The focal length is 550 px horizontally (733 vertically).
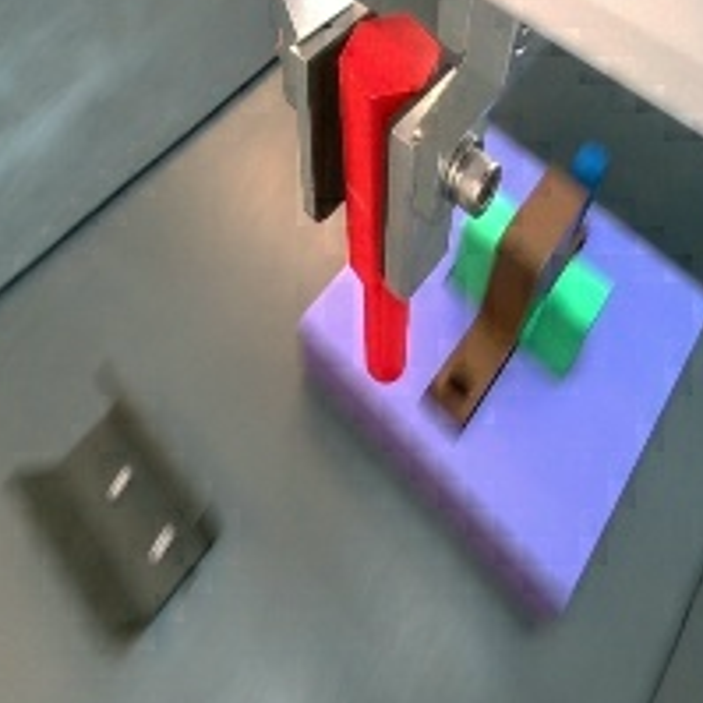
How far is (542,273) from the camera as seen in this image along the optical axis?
0.351 metres

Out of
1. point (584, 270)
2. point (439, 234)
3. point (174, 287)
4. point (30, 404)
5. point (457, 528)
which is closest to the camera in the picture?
point (439, 234)

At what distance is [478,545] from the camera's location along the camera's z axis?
39.2 centimetres

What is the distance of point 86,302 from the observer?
480mm

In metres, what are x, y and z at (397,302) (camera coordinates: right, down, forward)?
(0.013, -0.011, 0.163)

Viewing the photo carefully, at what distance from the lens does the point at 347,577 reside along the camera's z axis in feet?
1.294

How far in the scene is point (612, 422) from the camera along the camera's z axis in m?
0.389

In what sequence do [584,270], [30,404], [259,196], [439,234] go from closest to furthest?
1. [439,234]
2. [584,270]
3. [30,404]
4. [259,196]

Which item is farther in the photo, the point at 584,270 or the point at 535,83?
the point at 535,83

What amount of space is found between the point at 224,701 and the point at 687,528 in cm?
34.7

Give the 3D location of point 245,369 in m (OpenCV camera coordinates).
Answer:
(-0.088, 0.011, 0.459)

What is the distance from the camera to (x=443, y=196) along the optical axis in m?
0.117

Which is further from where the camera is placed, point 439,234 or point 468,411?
point 468,411

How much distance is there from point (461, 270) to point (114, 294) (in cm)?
30.0

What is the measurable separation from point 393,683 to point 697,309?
1.031ft

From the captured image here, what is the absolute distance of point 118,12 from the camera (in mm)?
522

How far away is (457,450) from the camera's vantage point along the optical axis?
14.83 inches

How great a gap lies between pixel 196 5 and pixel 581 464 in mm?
492

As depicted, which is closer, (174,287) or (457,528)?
(457,528)

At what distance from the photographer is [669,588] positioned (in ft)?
1.305

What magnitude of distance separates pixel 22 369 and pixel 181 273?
14.3cm

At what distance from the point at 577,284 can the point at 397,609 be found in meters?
0.207

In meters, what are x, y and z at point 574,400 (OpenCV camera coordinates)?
(0.158, 0.026, 0.394)
